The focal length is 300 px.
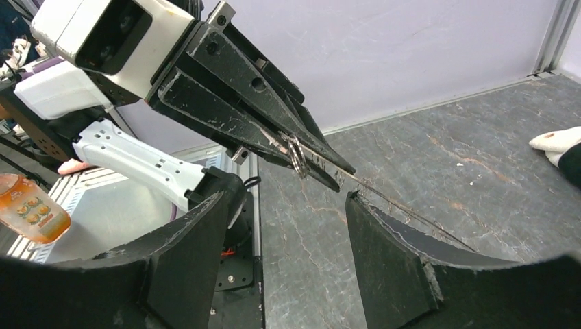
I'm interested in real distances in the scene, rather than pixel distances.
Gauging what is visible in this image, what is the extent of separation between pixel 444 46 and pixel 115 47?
0.705 metres

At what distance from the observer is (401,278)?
0.249 ft

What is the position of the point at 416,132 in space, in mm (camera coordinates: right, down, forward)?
(271, -70, 626)

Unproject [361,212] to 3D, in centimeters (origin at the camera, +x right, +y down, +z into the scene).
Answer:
(2.9, 1.9, 11.7)

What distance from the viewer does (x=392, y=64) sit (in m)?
0.681

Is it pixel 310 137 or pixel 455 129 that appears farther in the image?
pixel 455 129

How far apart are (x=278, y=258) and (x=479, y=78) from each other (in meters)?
0.659

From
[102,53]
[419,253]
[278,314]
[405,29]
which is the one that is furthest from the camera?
[405,29]

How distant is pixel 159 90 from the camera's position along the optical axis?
0.561 ft

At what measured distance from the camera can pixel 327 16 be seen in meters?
0.597

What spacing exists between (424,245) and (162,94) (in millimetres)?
152

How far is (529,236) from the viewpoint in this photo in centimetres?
42.0

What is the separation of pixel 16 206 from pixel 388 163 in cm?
72.1

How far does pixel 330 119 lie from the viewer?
76.9cm

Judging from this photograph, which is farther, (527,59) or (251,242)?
(527,59)

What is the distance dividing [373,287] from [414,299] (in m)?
0.035

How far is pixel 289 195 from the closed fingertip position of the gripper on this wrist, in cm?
43.7

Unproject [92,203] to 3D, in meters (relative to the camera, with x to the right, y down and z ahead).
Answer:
(-0.477, 0.092, 0.714)

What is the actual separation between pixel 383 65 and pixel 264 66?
55.4 centimetres

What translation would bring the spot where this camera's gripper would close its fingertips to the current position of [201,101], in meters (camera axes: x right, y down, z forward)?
(-0.050, -0.055, 0.026)

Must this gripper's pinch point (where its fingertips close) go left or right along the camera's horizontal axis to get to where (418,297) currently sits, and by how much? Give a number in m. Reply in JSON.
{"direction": "right", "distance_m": 0.030}

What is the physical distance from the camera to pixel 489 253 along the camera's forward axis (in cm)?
41.5

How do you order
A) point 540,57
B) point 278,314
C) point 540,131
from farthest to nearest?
1. point 540,57
2. point 540,131
3. point 278,314

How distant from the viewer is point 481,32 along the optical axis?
2.137 ft

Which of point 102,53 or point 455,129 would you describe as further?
point 455,129

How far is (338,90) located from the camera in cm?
71.4

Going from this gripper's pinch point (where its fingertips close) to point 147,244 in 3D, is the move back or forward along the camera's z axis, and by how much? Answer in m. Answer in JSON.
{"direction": "back", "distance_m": 0.067}
